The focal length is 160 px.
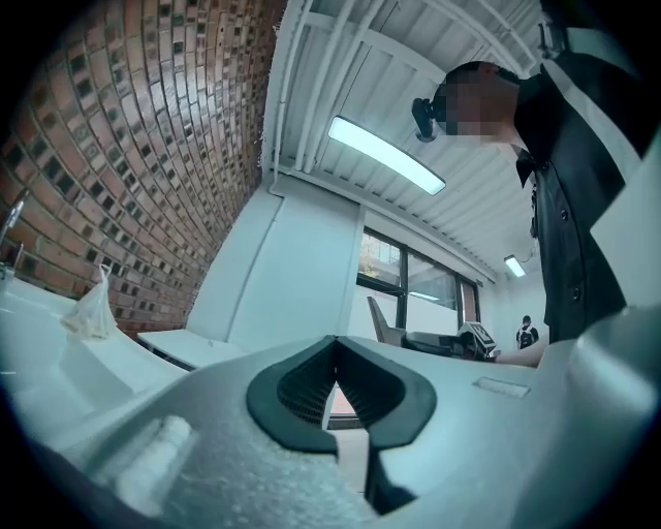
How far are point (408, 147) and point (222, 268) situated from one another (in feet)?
7.373

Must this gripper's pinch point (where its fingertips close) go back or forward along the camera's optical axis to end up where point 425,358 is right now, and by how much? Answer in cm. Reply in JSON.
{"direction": "back", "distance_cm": 4.1}

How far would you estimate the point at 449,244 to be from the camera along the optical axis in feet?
7.933

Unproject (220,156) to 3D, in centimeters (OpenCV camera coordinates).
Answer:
(-73.0, -66.5, 78.1)

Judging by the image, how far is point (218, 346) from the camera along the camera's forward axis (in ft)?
2.813

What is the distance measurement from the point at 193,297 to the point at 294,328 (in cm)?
89.3

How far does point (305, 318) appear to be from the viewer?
4.335ft

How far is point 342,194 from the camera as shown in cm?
198.3

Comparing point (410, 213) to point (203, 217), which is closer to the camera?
point (203, 217)

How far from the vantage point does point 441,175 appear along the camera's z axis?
1.575m

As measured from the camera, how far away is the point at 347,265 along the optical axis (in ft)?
5.513

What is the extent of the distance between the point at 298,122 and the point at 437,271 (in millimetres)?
3269

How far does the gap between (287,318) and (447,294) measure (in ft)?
9.705

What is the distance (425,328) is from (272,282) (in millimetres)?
2315

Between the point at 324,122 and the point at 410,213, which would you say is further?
the point at 410,213

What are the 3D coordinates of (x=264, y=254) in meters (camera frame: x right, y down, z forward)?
(-0.638, -0.035, 1.407)

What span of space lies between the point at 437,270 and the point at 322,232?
96.18 inches

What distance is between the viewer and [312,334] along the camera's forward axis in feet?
4.241

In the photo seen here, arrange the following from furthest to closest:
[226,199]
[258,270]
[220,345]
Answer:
[258,270] → [226,199] → [220,345]

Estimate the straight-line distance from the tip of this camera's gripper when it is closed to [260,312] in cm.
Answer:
132.4

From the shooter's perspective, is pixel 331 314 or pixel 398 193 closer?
pixel 331 314

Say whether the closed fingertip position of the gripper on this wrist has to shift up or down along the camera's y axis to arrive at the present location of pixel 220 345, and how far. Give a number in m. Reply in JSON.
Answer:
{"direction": "down", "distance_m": 0.560}

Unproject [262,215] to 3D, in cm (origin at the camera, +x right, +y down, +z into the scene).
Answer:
(-73.9, -45.6, 154.7)

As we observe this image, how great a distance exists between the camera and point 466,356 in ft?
0.658

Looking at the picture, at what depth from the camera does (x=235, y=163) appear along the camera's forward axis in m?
0.998

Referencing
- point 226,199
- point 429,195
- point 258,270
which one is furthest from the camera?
point 429,195

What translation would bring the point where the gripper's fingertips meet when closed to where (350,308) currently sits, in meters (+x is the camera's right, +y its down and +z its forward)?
(0.168, 0.435, 1.367)
